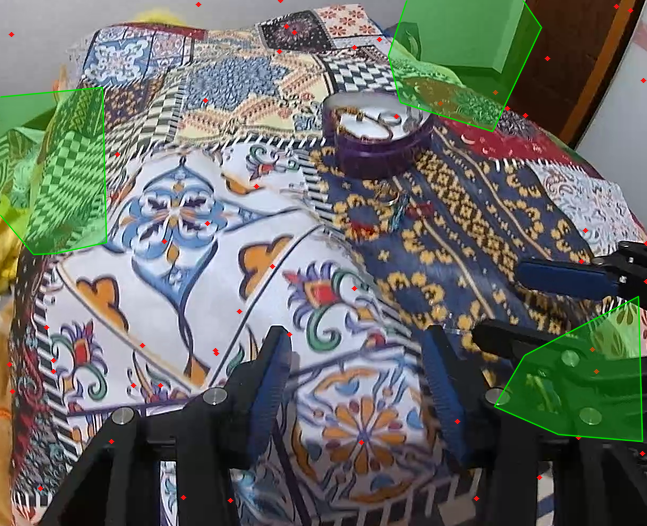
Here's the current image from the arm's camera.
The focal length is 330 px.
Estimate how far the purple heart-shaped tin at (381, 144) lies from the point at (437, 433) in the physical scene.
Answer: 0.189 meters
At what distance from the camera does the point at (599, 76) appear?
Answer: 0.669 meters
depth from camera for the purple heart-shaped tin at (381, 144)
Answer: 0.222 meters
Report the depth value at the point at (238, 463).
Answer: 0.066 meters
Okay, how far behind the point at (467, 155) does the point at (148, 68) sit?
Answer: 0.190 meters
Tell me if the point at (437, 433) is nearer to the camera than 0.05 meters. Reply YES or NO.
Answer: NO
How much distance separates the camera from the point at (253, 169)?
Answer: 0.243 meters
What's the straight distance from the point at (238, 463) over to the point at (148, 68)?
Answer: 0.615 meters
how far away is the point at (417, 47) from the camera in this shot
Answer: 1.211 meters
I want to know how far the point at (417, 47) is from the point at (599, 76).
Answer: 0.825 meters
